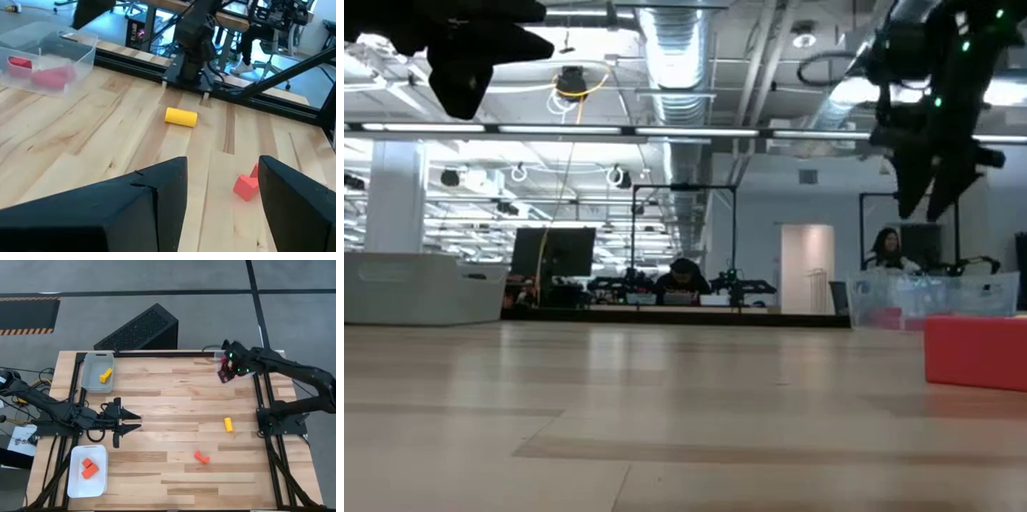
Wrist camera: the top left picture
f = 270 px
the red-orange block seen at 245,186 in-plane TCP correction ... Right: 60 millimetres, down: 173 millimetres.
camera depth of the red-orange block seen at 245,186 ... 401 millimetres.
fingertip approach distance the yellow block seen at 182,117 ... 401 millimetres.
